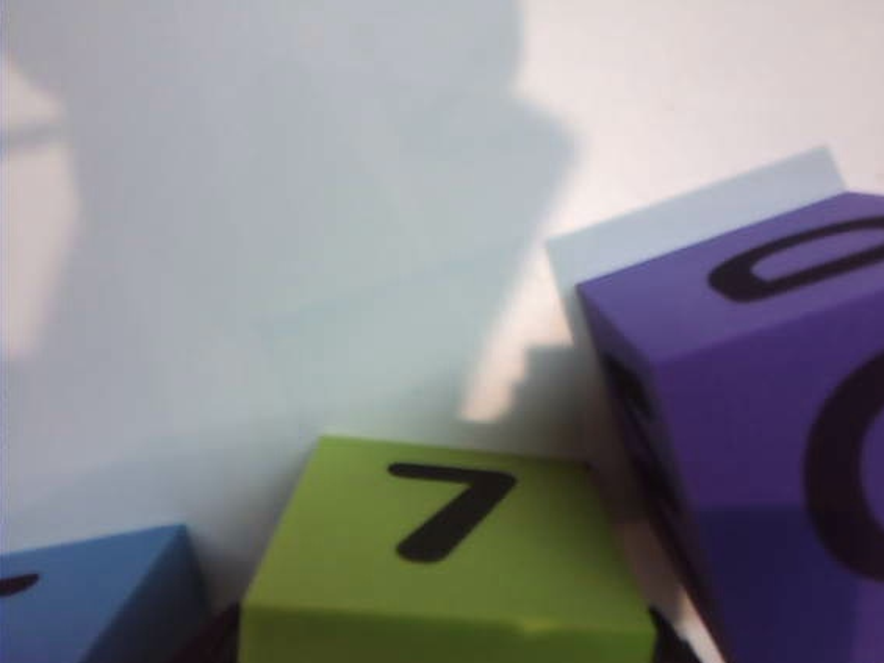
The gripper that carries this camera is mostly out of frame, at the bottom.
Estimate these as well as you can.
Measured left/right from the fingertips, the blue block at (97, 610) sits 2 inches to the left.
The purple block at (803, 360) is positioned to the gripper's right.
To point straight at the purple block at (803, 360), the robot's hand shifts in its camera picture up.
